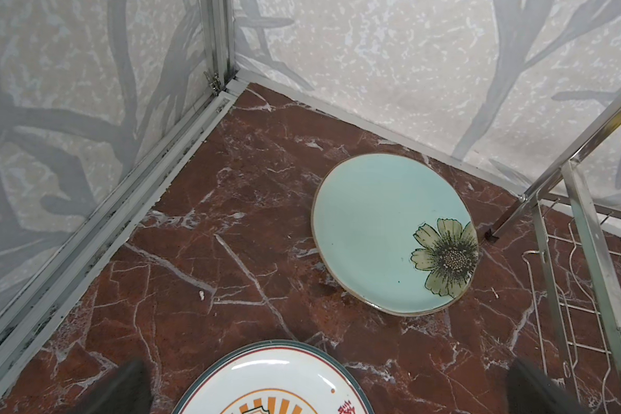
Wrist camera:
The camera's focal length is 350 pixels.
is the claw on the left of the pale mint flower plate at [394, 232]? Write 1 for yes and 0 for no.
1

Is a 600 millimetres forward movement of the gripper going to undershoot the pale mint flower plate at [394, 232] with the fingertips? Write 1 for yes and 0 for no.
0

